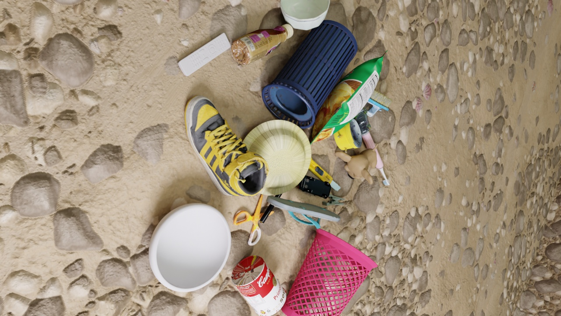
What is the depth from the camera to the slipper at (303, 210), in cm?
100.2
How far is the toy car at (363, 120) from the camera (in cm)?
116.5
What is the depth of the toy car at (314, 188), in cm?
107.4
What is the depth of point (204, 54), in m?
0.83
